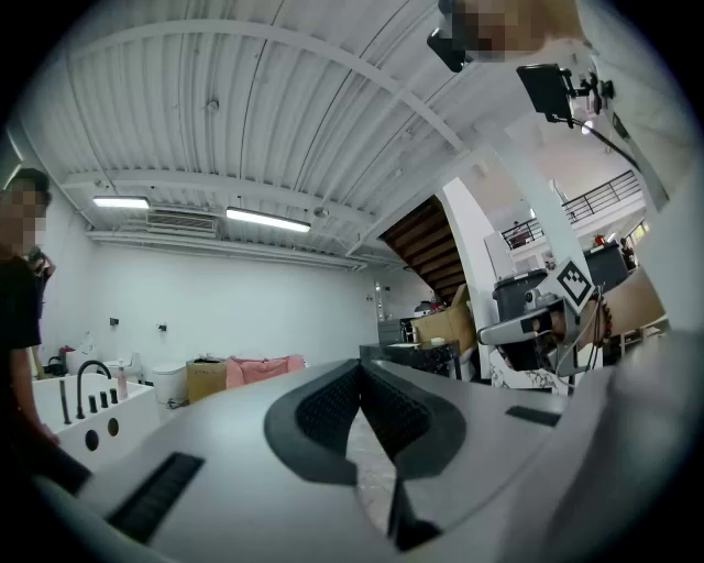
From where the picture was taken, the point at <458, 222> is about 170 centimeters away.
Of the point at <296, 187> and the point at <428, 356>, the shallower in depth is the point at <428, 356>.
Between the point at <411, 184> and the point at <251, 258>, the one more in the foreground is the point at <411, 184>.
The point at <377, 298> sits 434 centimeters from the camera.
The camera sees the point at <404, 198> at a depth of 213 centimeters.
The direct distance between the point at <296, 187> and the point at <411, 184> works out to 156 centimeters.
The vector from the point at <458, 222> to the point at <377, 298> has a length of 295 centimeters.
